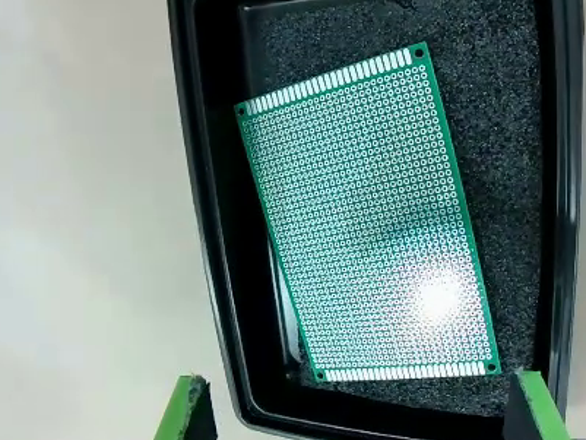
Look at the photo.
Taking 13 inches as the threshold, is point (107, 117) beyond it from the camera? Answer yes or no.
no
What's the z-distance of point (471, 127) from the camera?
Depth: 17 centimeters.
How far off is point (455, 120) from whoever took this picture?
It's roughly 17 centimeters from the lens.
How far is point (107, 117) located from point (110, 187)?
approx 4 centimeters
